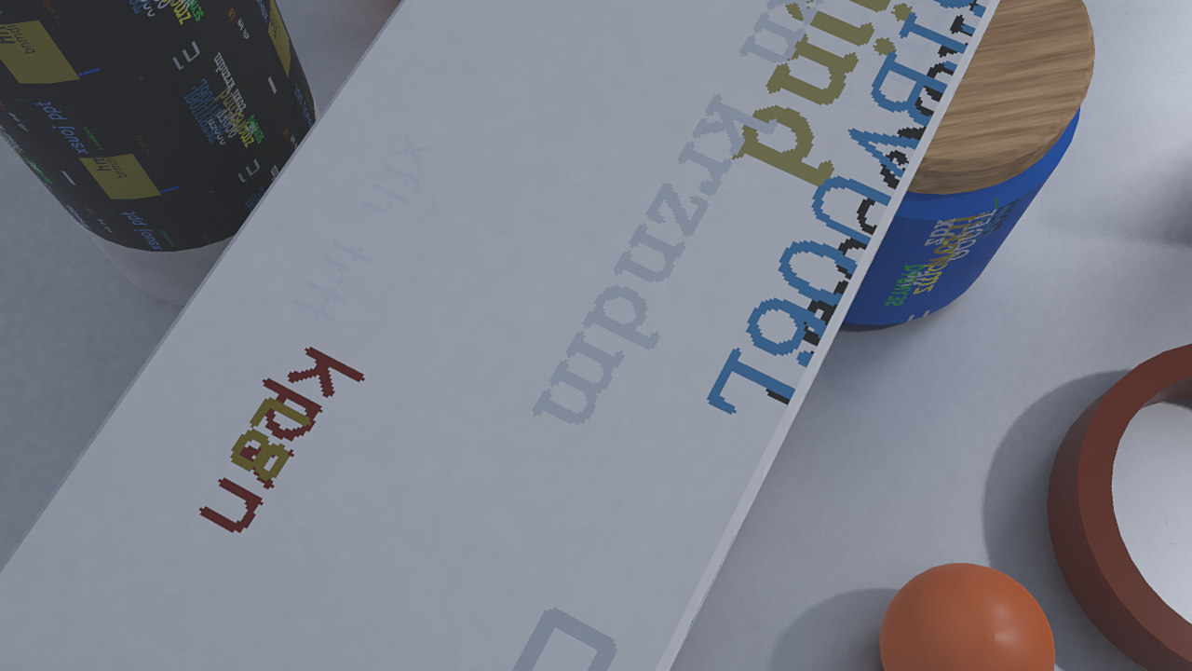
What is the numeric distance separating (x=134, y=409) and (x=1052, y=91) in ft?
0.778

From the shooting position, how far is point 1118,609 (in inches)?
12.56

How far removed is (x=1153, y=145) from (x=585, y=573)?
341 mm

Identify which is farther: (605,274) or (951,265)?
(951,265)

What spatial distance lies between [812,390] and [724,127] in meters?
0.241

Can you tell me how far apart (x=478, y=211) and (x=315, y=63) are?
0.980 ft

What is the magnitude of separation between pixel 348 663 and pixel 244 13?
21.0cm

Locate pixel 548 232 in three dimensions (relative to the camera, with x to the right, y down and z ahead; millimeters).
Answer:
(-5, -10, 125)

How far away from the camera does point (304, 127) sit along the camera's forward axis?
13.30 inches

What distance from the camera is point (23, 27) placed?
9.47 inches

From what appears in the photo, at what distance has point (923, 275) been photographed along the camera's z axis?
1.085 ft

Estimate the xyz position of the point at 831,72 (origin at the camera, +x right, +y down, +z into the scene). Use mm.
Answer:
(25, -28, 132)

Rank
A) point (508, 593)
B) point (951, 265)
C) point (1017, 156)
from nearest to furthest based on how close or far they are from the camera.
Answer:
point (508, 593)
point (1017, 156)
point (951, 265)

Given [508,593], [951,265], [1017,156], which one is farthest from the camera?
[951,265]

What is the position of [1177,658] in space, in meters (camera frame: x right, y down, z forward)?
(0.148, 0.082, 0.313)

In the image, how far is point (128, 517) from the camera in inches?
4.51

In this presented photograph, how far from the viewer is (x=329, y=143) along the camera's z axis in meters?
0.129

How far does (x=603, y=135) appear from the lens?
0.424 feet

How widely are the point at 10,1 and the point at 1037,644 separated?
0.871ft

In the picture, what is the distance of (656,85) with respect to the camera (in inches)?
5.17

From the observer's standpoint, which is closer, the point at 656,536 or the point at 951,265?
the point at 656,536

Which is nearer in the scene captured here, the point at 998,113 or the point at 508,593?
the point at 508,593

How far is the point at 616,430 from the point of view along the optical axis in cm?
11.7
